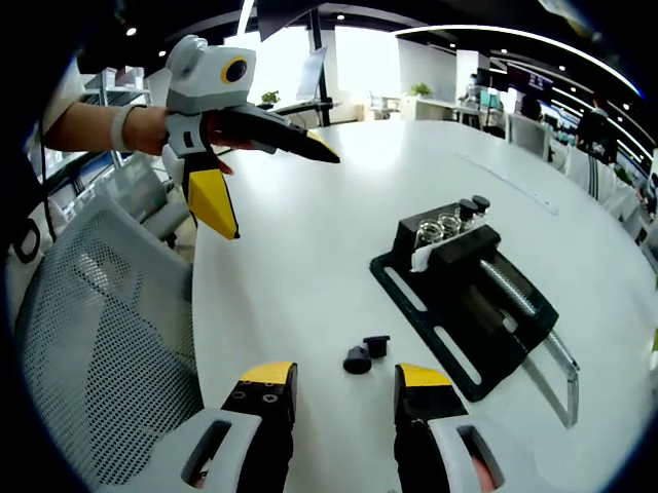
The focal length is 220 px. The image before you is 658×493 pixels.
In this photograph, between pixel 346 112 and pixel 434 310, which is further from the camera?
pixel 346 112

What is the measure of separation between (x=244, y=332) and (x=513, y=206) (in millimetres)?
418

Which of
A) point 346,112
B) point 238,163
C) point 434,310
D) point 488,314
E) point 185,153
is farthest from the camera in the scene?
point 346,112

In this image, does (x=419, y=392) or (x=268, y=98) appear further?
(x=268, y=98)

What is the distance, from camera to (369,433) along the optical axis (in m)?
0.10

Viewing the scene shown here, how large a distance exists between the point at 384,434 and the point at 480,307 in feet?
0.37

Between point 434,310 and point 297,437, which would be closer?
point 297,437

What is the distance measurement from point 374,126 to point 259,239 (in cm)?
65.6

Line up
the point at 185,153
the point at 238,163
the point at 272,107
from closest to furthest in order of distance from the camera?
the point at 185,153, the point at 238,163, the point at 272,107

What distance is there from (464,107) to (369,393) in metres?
4.26

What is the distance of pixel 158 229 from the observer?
1.05m

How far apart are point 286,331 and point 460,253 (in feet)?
0.48

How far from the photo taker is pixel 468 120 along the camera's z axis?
9.350 ft

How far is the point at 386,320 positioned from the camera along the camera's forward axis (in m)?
0.16

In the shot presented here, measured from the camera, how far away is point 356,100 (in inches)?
149.19

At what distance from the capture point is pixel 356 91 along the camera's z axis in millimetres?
3632

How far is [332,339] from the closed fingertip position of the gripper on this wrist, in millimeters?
32

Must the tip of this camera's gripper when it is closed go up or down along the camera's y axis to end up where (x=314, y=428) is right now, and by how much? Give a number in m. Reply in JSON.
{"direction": "down", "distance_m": 0.045}

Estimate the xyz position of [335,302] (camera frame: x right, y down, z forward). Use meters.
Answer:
(-0.003, 0.034, 0.179)

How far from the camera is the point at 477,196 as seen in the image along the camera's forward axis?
16.8 cm

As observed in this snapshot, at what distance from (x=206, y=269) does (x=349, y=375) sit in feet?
0.63

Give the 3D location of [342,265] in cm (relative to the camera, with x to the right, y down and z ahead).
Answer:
(0.4, 0.4, 20.8)

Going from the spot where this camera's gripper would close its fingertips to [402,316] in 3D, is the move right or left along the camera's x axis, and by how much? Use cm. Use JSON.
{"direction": "right", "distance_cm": 4.6}

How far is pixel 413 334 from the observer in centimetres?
15.3

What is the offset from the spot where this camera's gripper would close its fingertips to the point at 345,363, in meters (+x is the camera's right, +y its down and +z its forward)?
(0.001, 0.004, 0.005)

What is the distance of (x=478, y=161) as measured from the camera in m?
0.42

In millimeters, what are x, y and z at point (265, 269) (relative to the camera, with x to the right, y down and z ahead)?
(-73, 8, 211)
